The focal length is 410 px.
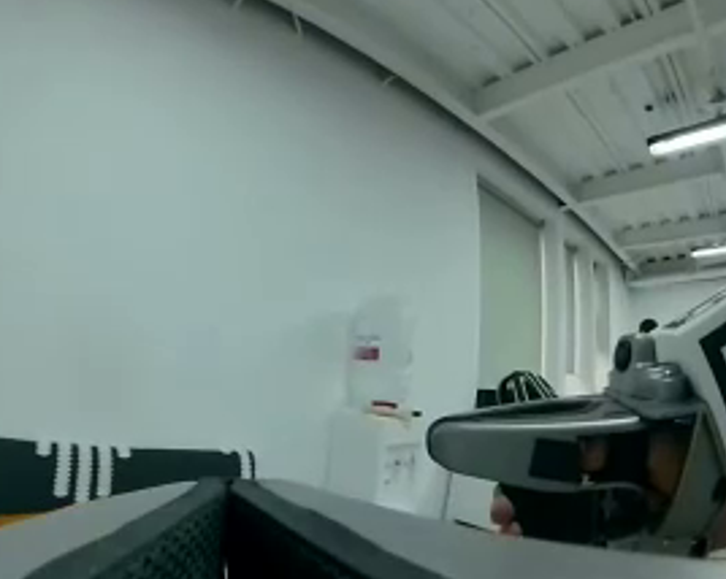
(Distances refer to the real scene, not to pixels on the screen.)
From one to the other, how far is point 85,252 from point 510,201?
11.796 ft

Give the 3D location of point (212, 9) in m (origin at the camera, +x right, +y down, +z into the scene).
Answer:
(-0.642, -1.372, 1.647)

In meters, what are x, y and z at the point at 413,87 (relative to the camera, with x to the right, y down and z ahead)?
(0.396, -1.365, 2.732)

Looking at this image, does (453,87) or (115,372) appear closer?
(115,372)

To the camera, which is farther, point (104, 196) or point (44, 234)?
point (104, 196)

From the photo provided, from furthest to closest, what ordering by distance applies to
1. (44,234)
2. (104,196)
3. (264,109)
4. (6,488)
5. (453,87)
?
(453,87), (264,109), (104,196), (44,234), (6,488)

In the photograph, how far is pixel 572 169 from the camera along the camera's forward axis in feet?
13.11

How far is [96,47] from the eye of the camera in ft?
4.01

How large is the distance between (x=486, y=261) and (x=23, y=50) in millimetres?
3247

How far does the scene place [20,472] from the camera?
2.838ft

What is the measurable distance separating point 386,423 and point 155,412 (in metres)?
0.89

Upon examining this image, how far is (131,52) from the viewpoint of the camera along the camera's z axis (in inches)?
52.33

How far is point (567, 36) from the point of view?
7.582ft

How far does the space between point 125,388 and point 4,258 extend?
0.60 m

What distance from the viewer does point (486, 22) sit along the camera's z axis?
2.24 metres

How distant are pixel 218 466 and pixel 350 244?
120.7 centimetres

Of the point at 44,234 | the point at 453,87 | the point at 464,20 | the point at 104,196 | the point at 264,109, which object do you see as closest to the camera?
the point at 44,234

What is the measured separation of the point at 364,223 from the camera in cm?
215.4

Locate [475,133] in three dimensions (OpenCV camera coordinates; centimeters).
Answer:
(93.1, -121.3, 326.3)

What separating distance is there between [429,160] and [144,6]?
191.3 cm

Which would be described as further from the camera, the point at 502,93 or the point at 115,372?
the point at 502,93

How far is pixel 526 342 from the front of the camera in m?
3.78

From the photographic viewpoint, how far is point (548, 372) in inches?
158.61
